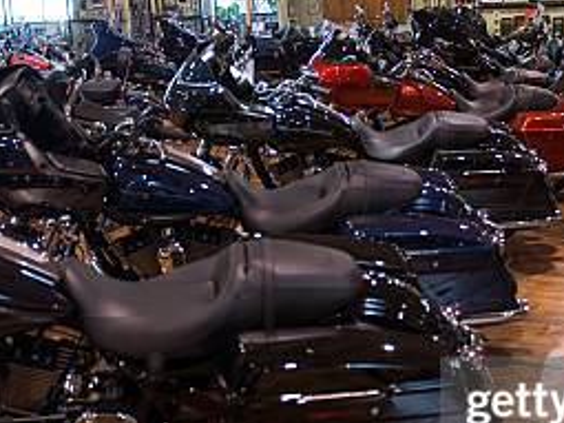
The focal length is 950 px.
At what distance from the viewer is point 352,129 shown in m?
4.80

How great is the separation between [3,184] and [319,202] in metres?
1.12

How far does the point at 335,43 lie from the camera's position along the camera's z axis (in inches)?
280

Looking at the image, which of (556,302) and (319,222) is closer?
(319,222)

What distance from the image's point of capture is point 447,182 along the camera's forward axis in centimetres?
384

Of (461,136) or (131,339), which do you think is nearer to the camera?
(131,339)

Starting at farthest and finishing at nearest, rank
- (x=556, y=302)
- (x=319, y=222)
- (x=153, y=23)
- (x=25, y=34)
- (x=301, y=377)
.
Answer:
(x=25, y=34) > (x=153, y=23) > (x=556, y=302) > (x=319, y=222) > (x=301, y=377)

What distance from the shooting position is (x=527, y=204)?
4745 mm

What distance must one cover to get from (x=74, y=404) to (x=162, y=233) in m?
1.55

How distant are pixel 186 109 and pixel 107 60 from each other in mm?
2840

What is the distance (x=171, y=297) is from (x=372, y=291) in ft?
1.60

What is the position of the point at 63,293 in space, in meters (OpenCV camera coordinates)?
(-0.49, 0.19, 2.17)

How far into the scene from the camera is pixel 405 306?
7.55 ft

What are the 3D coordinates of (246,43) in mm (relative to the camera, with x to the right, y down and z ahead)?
(-297, -1430, 8291)

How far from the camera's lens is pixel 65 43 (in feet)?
36.2

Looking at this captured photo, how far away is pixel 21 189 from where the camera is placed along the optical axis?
3.43 metres

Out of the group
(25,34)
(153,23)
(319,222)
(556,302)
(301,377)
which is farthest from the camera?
(25,34)

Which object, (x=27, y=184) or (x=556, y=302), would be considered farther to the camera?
(x=556, y=302)

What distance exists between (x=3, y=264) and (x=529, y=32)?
33.4 ft

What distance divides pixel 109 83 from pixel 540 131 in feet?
8.61

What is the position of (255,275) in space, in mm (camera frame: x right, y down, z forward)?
(-59, 146, 2155)

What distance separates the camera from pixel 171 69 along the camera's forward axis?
23.1ft

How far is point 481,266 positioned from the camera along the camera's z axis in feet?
11.0
